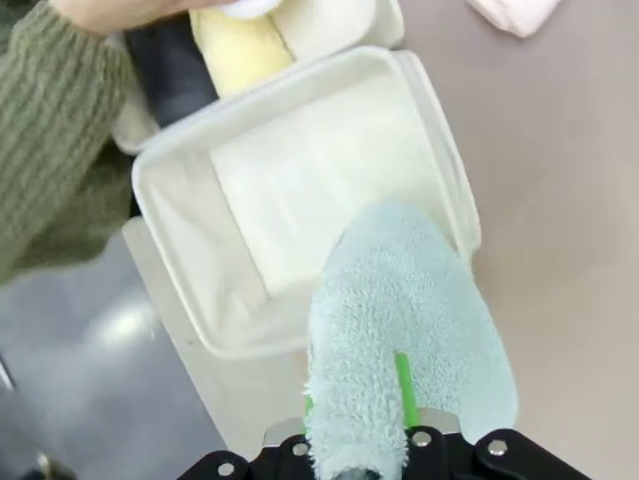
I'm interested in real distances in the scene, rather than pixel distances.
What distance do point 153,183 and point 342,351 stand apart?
0.394m

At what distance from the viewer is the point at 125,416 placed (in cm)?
223.4

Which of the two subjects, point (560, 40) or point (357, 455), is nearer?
point (357, 455)

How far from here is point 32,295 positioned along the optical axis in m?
2.177

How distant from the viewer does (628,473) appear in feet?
1.732

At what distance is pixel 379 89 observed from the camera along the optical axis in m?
0.482

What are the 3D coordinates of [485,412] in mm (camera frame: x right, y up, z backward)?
(80, -82, -214)

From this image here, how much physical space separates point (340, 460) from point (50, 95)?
0.365 m

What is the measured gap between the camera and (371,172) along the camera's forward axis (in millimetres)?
514

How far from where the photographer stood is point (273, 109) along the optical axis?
1.550ft

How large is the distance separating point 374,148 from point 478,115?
0.377ft

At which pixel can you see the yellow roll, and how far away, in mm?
(241, 46), 440 mm

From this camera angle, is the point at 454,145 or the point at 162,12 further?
the point at 454,145

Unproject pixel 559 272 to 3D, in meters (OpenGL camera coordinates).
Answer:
(0.262, -0.035, -0.486)

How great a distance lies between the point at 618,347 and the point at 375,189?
1.128ft

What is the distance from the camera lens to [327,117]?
510 millimetres

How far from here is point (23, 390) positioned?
254.5 centimetres

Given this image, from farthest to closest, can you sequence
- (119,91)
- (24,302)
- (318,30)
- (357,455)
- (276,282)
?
(24,302) → (276,282) → (318,30) → (119,91) → (357,455)
